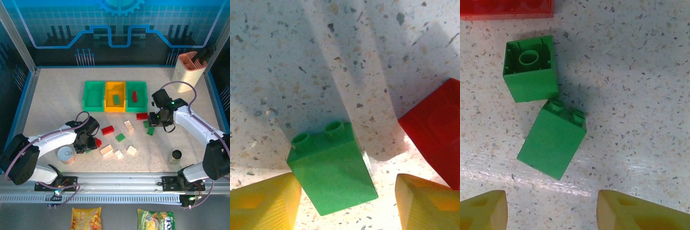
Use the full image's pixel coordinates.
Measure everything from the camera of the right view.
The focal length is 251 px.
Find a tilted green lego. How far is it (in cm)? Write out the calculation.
Location: (552, 140)
Opposite edges: (538, 170), (565, 118)
Size in the image = sqrt((565 - 538)^2 + (170 - 118)^2) = 59 px
Real size ≈ 3.9 cm
Depth = focal length * real size / size in the image = 251 * 3.9 / 59 = 16.6 cm
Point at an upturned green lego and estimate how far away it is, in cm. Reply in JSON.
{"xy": [529, 68], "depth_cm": 15.8}
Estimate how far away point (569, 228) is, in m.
0.203
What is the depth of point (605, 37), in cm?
17.1
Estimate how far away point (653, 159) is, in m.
0.184
